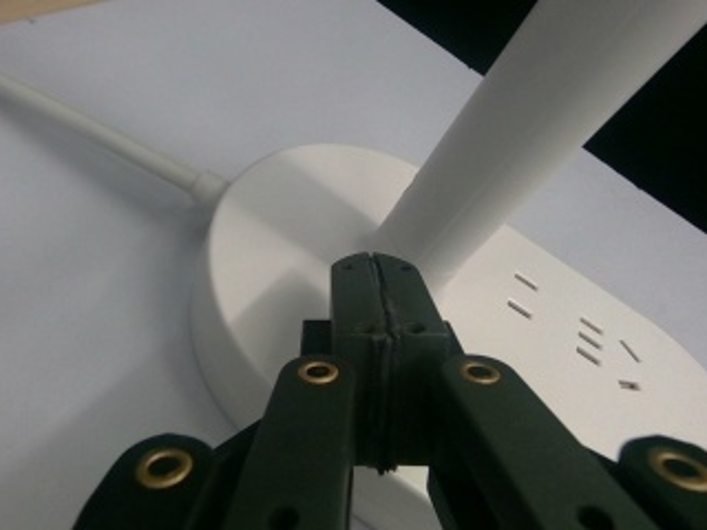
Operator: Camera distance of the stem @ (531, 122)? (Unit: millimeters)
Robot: The camera's distance to the stem @ (531, 122) comes out to 84 mm.
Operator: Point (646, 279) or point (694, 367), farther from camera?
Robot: In terms of distance to the camera, between point (646, 279) and point (694, 367) the larger belongs to point (646, 279).
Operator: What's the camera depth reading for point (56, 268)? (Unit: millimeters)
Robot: Relative to the camera, point (56, 268) sits at a depth of 127 mm.
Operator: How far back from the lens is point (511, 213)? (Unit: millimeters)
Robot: Measured from the camera, point (511, 213) is 102 mm away.
